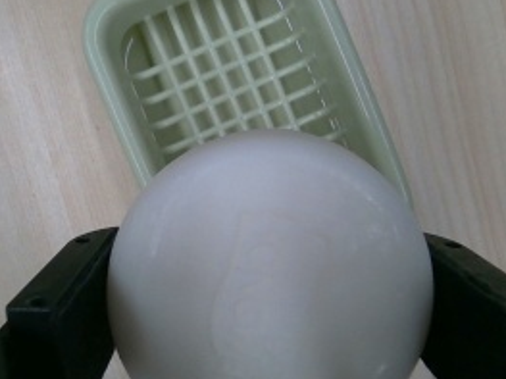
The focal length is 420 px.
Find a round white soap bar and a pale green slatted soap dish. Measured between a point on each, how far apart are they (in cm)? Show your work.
Round white soap bar: at (272, 270), depth ~ 6.9 cm
Pale green slatted soap dish: at (218, 64), depth ~ 15.9 cm
Offset across the image ~ 6.9 cm
Depth offset = 15.9 - 6.9 = 9.0 cm
Distance = sqrt(offset across the image**2 + depth offset**2) = sqrt(6.9**2 + 9.0**2) = 11.3 cm
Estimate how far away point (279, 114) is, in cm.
15.8
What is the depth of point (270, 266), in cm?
6.9
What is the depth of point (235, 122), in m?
0.159
